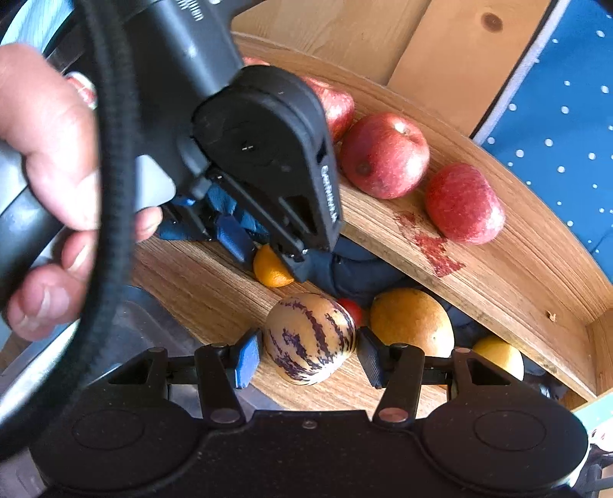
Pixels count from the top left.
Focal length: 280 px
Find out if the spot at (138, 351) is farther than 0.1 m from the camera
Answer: Yes
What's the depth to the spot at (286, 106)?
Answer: The spot at (286, 106) sits 0.069 m from the camera.
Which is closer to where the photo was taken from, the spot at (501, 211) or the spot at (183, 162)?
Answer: Between the spot at (501, 211) and the spot at (183, 162), the lens is nearest to the spot at (183, 162).
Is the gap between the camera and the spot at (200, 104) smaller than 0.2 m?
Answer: Yes
